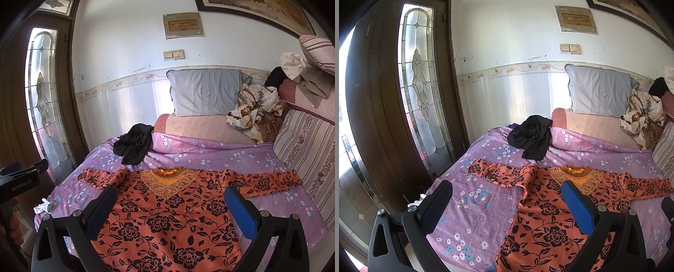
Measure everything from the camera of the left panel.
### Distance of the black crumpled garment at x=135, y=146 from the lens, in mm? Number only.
805

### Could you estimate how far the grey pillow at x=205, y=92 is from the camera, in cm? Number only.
85.3

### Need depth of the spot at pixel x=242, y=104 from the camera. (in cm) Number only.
76.5

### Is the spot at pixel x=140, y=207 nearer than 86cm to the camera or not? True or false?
true

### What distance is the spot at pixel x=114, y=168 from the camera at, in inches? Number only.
27.9

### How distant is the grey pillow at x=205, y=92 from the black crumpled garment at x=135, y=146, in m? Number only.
0.624

